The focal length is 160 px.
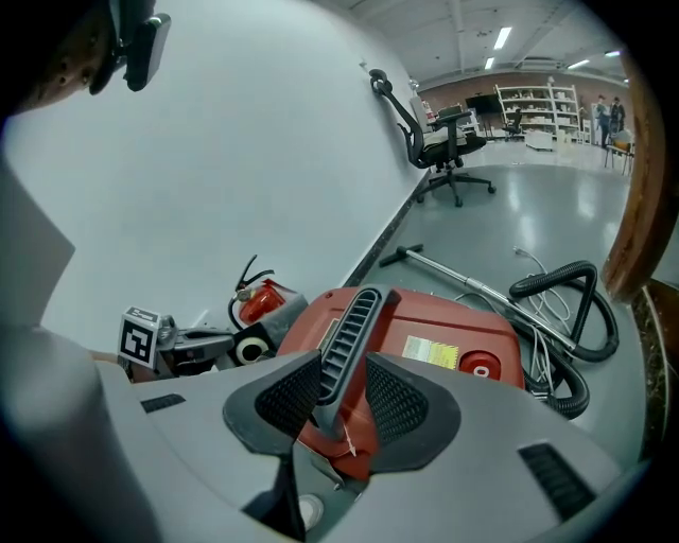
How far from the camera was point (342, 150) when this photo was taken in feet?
2.247

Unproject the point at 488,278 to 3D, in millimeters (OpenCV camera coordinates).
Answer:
(604, 25, 524)

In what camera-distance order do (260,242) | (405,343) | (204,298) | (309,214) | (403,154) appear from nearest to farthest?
(405,343)
(204,298)
(260,242)
(309,214)
(403,154)

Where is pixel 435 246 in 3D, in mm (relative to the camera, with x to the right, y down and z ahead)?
(517, -143, 808)

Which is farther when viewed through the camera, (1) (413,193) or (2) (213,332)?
(1) (413,193)

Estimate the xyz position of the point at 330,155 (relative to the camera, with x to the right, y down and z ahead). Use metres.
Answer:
(-0.053, -0.539, 0.640)

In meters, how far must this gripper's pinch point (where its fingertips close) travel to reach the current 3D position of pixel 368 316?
0.039

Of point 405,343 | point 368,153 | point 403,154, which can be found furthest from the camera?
point 403,154

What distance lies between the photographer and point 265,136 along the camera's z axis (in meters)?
0.431

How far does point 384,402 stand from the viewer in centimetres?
8.2

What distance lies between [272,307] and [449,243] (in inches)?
35.34

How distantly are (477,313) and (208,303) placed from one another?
0.588 metres

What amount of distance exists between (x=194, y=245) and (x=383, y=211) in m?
0.982

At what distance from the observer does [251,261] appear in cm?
38.0

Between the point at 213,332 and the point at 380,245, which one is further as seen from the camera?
the point at 380,245

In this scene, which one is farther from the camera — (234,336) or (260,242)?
(260,242)

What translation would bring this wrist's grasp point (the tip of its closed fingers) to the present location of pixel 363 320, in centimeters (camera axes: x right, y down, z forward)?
(2.5, -1.3, 2.2)

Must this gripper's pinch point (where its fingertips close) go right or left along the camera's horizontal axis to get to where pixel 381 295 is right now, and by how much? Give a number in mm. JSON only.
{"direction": "right", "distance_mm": 42}

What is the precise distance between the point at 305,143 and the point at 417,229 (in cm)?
83.5

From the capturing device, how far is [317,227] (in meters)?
0.643

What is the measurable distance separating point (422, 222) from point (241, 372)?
122.3cm

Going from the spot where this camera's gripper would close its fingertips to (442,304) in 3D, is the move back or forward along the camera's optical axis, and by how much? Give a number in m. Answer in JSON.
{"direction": "forward", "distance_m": 0.040}

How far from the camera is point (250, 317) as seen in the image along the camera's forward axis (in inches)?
15.26

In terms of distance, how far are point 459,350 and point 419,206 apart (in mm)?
1401

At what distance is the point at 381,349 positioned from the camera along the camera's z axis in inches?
5.48

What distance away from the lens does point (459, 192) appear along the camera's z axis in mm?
1109

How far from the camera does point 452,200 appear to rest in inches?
42.06
